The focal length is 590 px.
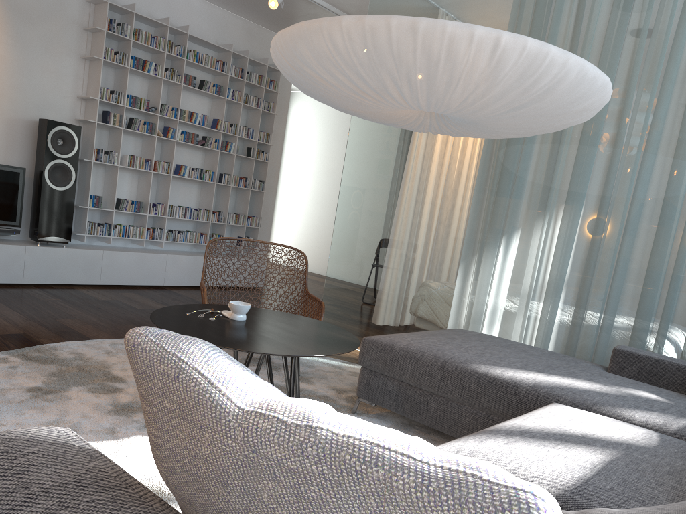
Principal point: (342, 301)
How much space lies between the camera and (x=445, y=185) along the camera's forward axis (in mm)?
3927

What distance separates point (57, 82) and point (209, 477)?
17.5 ft

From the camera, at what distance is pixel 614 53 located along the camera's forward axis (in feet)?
10.6

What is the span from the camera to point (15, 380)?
2666 millimetres

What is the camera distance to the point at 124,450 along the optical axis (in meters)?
2.15

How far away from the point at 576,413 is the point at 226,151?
4.90 m

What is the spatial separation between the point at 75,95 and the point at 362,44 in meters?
3.91

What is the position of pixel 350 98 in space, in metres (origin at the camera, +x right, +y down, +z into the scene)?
(0.03, -0.85, 2.47)

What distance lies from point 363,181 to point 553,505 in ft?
13.6

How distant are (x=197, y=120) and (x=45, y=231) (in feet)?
6.00

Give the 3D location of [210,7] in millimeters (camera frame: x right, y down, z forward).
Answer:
(-1307, -2890, 5821)

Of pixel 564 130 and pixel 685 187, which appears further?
pixel 564 130

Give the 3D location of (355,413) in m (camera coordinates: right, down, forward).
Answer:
(0.06, 0.56, 2.98)

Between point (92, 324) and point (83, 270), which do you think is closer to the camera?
point (92, 324)

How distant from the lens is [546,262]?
3494 mm

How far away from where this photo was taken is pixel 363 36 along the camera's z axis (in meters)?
2.02

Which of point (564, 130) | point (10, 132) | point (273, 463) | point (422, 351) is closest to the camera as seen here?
point (273, 463)

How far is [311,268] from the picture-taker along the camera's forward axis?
9.24 meters

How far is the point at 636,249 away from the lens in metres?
3.18

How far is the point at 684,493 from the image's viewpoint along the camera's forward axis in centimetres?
146

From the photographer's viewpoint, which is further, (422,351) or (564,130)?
(564,130)

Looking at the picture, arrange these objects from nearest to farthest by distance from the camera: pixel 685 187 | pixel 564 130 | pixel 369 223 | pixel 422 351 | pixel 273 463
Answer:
pixel 273 463 < pixel 422 351 < pixel 685 187 < pixel 564 130 < pixel 369 223

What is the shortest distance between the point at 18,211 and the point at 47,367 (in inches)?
94.4
